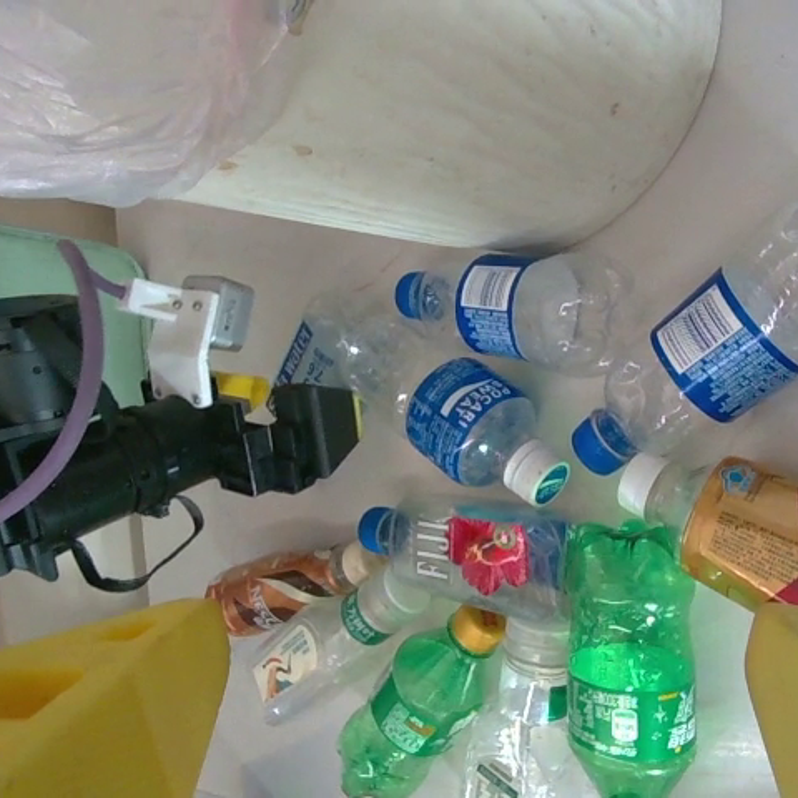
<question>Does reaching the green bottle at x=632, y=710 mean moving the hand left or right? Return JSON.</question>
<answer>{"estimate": "right"}</answer>
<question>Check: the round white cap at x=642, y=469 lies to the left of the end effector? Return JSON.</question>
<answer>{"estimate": false}</answer>
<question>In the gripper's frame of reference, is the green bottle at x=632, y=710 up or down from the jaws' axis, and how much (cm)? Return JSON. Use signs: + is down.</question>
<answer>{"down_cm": 18.0}</answer>
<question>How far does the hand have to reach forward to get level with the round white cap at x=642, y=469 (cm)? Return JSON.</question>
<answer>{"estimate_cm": 19.1}</answer>
